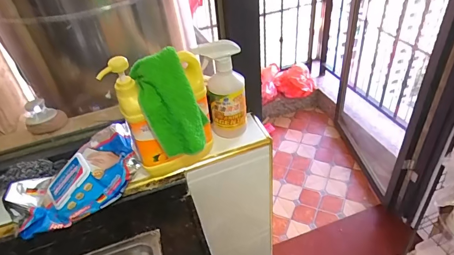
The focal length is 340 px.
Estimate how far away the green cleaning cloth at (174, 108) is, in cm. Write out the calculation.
Opposite edges: (147, 55), (193, 154)
Physical span ≈ 18.5 cm
Span in pixels = √((193 − 147)² + (154 − 55)²) = 109 px
Depth = focal length × physical span / span in pixels = 340 × 18.5 / 109 = 57.7 cm
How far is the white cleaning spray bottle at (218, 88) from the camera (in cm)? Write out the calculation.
Opposite edges: (213, 41), (239, 135)
Physical span ≈ 20.1 cm
Span in pixels = √((239 − 213)² + (135 − 41)²) = 98 px
Depth = focal length × physical span / span in pixels = 340 × 20.1 / 98 = 69.7 cm
